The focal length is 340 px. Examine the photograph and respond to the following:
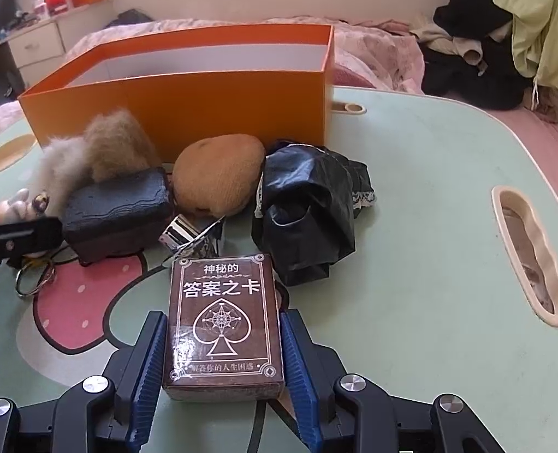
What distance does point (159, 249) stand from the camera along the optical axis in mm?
166

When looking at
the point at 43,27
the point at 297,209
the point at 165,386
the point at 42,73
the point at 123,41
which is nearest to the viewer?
the point at 165,386

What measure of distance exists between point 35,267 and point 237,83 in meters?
0.159

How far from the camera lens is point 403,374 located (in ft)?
0.389

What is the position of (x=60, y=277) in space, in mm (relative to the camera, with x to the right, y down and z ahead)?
(-116, 28, 152)

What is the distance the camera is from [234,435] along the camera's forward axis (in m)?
0.103

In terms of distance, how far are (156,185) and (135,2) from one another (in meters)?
1.631

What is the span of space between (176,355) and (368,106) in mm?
263

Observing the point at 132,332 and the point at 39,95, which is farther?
the point at 39,95

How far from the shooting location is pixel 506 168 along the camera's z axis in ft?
0.706

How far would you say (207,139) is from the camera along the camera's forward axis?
7.34 inches

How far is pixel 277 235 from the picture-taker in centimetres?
12.6

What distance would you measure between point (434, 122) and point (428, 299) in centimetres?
18.5

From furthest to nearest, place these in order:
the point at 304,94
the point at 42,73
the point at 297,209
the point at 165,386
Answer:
the point at 42,73, the point at 304,94, the point at 297,209, the point at 165,386

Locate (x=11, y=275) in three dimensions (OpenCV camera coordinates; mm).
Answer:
(-157, 29, 151)

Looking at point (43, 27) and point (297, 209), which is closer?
point (297, 209)

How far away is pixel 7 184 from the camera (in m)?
0.222

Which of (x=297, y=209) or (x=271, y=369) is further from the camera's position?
(x=297, y=209)

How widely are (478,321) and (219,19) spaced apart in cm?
154.4

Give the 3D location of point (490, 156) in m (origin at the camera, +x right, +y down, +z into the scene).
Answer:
(0.172, -0.056, 0.226)

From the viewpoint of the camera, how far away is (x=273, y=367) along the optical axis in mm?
103

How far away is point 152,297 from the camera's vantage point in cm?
14.5

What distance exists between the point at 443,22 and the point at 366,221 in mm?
1295
